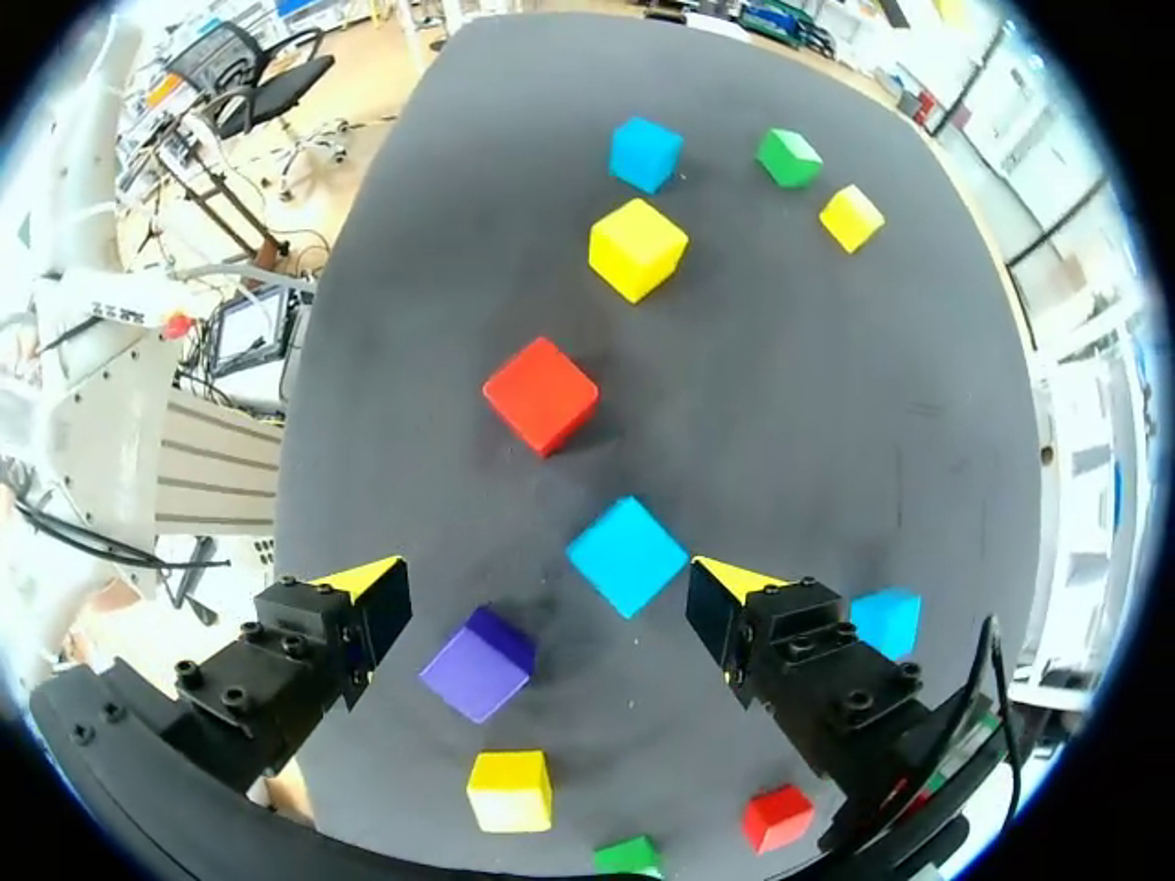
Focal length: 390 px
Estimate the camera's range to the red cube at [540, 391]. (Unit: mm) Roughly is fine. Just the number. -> 132
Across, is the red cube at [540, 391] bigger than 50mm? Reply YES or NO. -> NO.
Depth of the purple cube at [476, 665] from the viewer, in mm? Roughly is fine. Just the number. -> 112
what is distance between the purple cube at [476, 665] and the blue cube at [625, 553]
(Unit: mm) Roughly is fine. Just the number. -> 64
